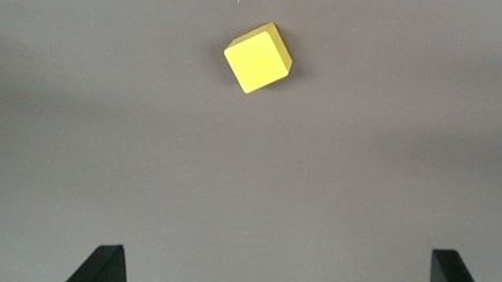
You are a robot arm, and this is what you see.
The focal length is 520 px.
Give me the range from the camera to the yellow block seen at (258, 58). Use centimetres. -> 51.0 centimetres
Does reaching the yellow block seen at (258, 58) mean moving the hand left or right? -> left
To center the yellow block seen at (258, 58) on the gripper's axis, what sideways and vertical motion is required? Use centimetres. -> left by 4.4 centimetres, up by 3.4 centimetres
